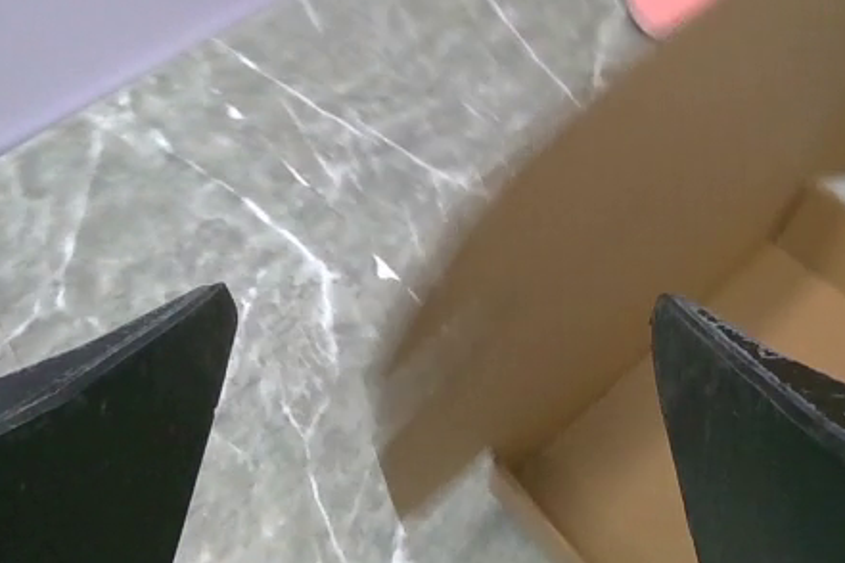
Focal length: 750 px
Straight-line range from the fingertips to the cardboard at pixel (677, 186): eighteen centimetres.
